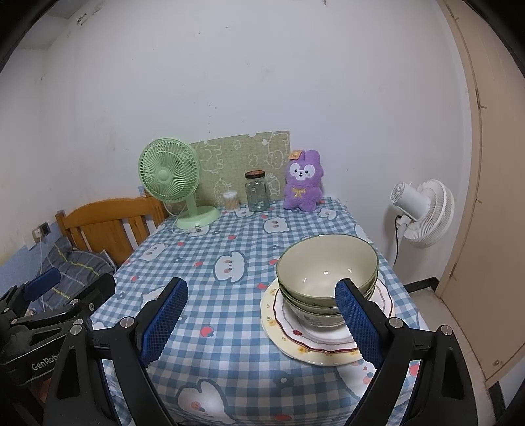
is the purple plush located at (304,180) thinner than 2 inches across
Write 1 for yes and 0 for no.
0
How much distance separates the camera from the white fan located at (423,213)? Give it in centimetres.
58.5 centimetres
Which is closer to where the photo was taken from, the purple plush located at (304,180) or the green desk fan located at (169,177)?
the green desk fan
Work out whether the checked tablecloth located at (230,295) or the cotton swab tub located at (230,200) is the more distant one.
the cotton swab tub
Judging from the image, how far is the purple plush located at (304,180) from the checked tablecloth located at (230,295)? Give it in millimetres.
460 millimetres
